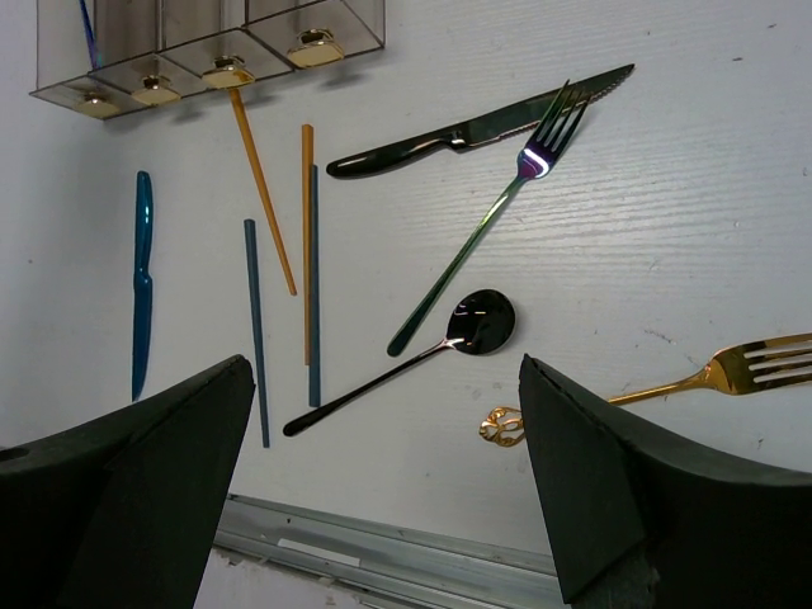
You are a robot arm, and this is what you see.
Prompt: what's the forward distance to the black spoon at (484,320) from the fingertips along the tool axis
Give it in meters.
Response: 0.112 m

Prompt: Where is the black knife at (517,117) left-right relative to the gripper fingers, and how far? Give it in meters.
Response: 0.077 m right

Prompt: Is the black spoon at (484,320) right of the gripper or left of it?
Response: Right

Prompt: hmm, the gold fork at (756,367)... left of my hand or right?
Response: Right

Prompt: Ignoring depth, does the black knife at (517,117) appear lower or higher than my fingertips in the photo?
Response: Higher

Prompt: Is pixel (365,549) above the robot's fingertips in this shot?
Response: No

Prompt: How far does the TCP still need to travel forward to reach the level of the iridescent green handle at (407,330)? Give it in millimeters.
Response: 133 mm

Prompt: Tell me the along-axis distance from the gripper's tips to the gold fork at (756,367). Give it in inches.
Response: 2.6 in

